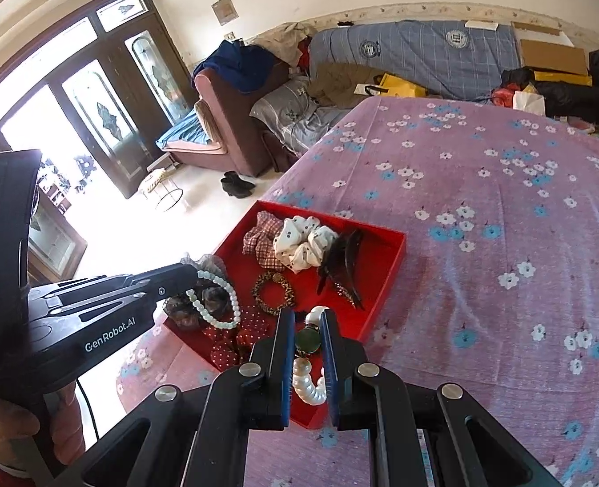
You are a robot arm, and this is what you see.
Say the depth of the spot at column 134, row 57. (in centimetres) 236.1 centimetres
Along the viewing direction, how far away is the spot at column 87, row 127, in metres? 2.291 metres
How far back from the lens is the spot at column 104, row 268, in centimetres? 211.8 centimetres
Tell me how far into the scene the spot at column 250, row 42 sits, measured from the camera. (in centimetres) 153.4 centimetres
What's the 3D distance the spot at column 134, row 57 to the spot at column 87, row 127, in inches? 41.6 inches
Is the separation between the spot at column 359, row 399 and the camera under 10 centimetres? yes
